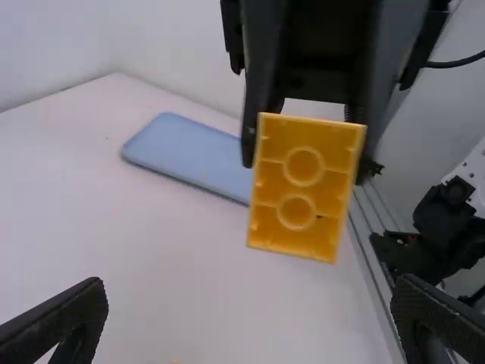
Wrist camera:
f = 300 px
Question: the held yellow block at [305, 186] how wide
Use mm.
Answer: I'd put it at 32 mm.

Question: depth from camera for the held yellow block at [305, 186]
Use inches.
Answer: About 3.8 in from the camera.

